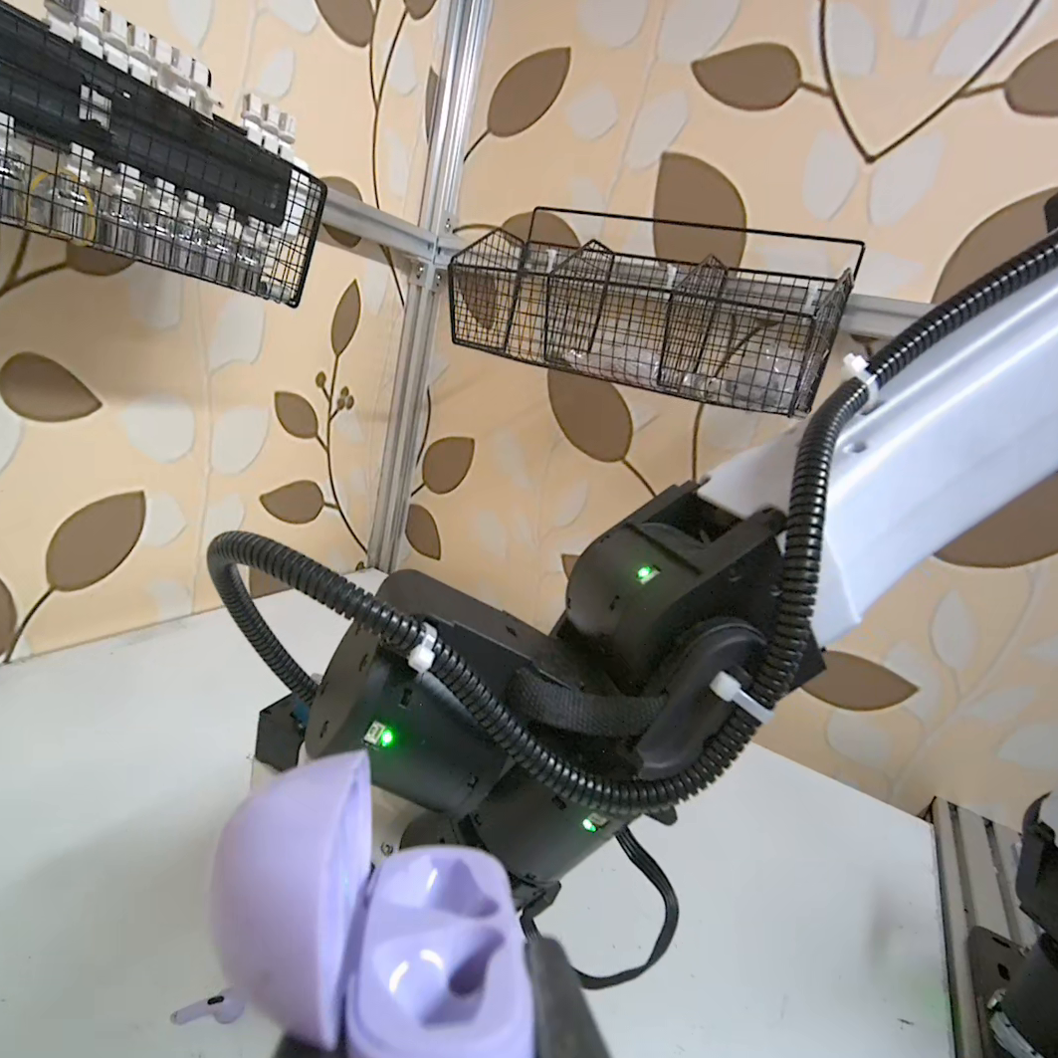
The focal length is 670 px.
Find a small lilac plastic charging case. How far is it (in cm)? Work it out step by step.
Location: (395, 952)
Opposite edges: (292, 1036), (510, 901)
Apparent size = √((510 − 292)² + (1036 − 901)²) = 256 px
True size ≈ 2.8 cm
Distance = focal length × true size ÷ apparent size = 670 × 2.8 ÷ 256 = 7.3 cm
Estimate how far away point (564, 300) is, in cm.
77.1
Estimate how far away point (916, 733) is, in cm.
68.7
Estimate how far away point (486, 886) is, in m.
0.085
